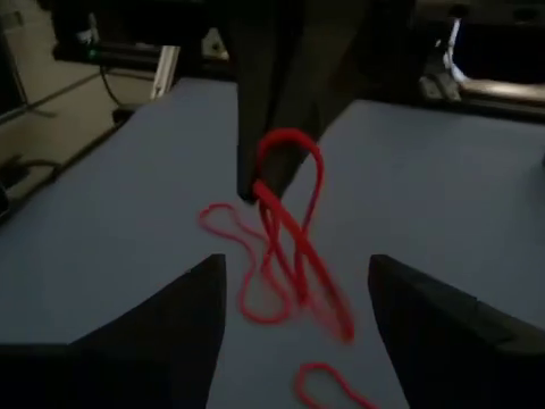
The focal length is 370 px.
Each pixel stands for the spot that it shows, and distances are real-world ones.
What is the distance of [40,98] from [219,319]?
2.892 m

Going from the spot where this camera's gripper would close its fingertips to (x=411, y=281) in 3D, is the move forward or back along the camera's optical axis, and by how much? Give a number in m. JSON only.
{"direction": "back", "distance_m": 0.023}

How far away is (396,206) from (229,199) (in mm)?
168

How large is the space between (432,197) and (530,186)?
0.127m

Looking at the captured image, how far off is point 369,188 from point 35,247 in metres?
0.321

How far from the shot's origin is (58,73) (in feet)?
8.698

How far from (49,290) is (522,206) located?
1.466ft

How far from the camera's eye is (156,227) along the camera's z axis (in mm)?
329

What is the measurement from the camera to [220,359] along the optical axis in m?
0.234

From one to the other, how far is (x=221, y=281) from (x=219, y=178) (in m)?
0.308

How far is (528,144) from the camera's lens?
19.65 inches

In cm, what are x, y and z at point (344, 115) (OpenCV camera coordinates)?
(10.6, -13.1, 54.5)

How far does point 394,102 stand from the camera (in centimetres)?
58.4

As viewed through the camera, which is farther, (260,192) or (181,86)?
(181,86)

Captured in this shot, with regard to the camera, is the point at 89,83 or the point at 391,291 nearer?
the point at 391,291

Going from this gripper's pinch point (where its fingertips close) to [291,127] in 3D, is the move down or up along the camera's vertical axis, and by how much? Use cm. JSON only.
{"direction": "up", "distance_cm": 4.2}

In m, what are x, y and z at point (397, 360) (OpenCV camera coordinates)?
(0.030, 0.038, 0.089)

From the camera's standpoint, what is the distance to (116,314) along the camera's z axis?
10.07 inches

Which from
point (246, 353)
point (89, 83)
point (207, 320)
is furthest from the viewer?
point (89, 83)

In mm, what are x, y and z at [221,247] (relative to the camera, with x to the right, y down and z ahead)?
(-43, 36, 315)

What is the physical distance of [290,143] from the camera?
0.113 metres

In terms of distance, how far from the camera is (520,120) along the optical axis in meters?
0.558

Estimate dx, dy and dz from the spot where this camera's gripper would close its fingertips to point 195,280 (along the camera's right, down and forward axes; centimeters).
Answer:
(-2.7, -0.2, -2.4)

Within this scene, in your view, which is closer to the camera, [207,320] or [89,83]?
[207,320]

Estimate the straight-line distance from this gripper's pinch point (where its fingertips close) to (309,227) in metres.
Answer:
0.232

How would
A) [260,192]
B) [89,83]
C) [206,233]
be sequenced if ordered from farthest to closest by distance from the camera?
[89,83]
[206,233]
[260,192]

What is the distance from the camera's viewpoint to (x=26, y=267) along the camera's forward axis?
0.935 feet
